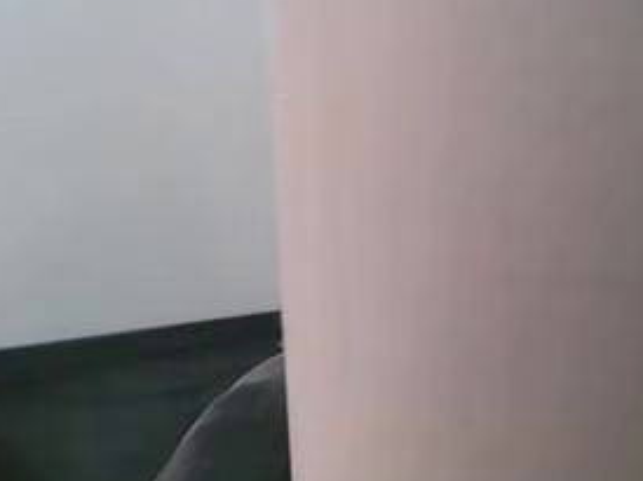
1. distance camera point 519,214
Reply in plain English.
Point 519,214 appears at a camera distance of 47 mm.
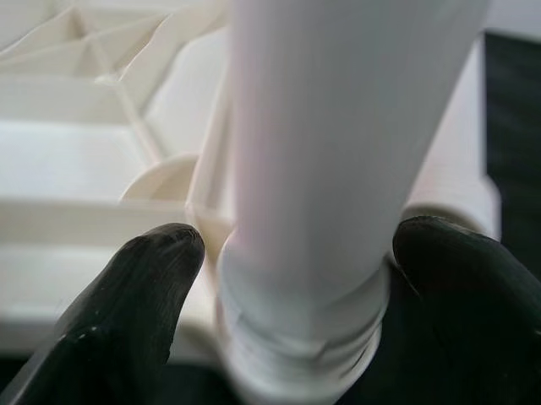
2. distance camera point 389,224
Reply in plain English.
Point 389,224 appears at a camera distance of 72 mm.
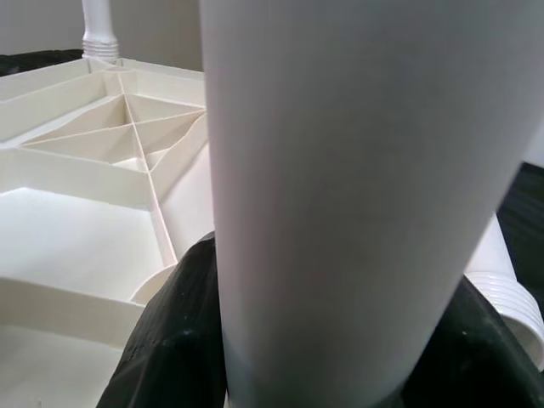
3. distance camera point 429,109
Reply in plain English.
Point 429,109 appears at a camera distance of 40 mm.
